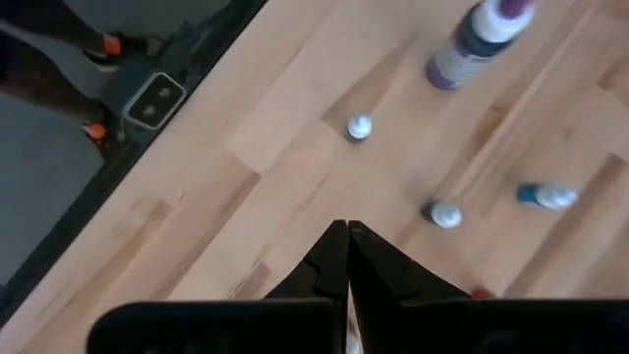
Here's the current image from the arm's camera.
Along the approach vector, what's the offset from the TCP to the small bottle at pixel (553, 197)? Reply in plain English. Looks like 11.6 cm.
Report fingertip-to-white cap at pixel (496, 29) range. Reply in plain English. About 16.1 cm.
Where is the small bottle at pixel (553, 197) left-right relative to the gripper fingers, and how far? Reply in plain English. Best guess: 16.3 cm to the right.
